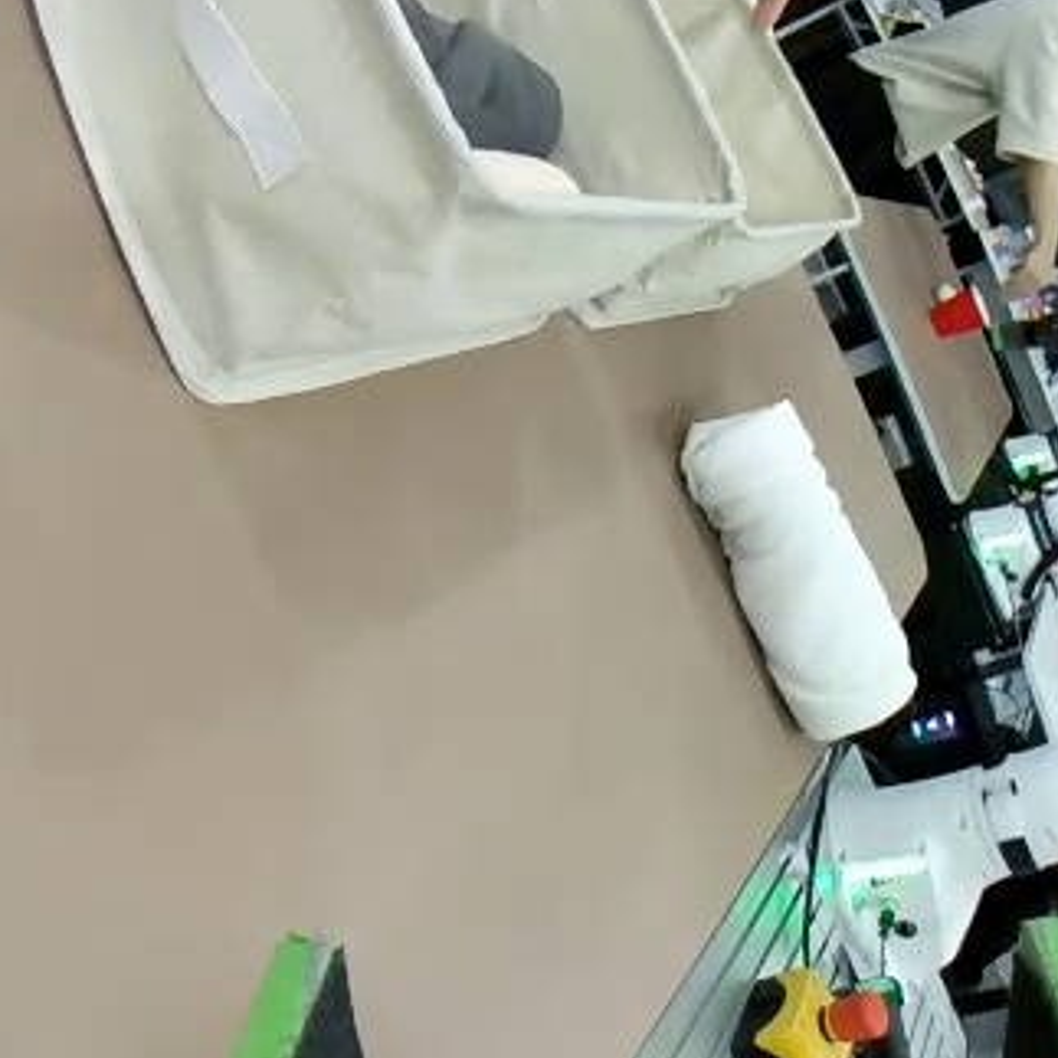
Q1. Jaw opening for the white towel at (x=800, y=568) (inches)? Reply in plain English.
A1. A gripper closing on the white towel at (x=800, y=568) needs an opening of about 3.2 in.

Q2. Which would the camera see as farther away: the white towel at (x=800, y=568) or the dark grey towel at (x=479, y=73)? Reply in plain English.
A2. Of the white towel at (x=800, y=568) and the dark grey towel at (x=479, y=73), the one sitting further away is the white towel.

Q3. how big is the white towel at (x=800, y=568) lengthwise
[inches] Reply in plain English.
A3. The estimate for the length of the white towel at (x=800, y=568) is 8.3 in.

